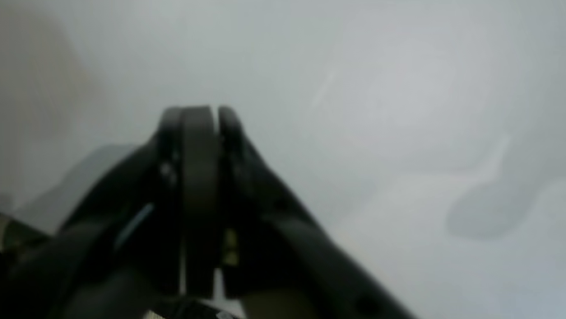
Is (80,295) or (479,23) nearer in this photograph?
(80,295)

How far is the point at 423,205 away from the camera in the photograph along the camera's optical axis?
16.9 cm

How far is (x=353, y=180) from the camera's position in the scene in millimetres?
167

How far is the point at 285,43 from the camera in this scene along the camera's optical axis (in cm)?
16.4

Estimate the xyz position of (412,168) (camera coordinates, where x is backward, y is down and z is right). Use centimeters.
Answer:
(-16.9, 0.3, 4.4)

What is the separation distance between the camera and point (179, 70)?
15.9 cm

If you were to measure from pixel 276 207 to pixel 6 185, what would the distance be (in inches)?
4.76

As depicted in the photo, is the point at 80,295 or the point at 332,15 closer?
the point at 80,295

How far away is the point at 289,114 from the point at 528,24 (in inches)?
3.48

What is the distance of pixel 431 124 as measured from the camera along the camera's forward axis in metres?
0.170

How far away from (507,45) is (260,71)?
86mm

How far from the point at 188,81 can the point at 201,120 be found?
0.187 feet

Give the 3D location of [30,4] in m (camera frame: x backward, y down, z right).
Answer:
(-0.153, -0.058, -0.094)

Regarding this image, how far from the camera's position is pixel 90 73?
15.5 cm

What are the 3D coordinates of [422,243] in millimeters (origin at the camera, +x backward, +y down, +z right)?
(-169, 29, 47)

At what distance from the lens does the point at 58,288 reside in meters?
0.058

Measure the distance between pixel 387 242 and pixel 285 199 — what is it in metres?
0.091

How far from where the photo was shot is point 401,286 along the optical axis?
168mm

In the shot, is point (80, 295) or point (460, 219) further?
point (460, 219)

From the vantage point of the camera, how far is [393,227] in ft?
0.551
